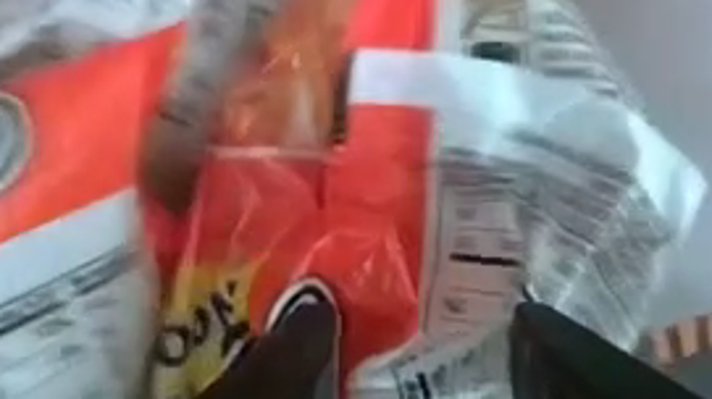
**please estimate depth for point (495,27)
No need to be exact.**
11 cm

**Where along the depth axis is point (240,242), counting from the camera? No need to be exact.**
11 cm

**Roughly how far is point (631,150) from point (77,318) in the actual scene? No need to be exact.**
8 cm

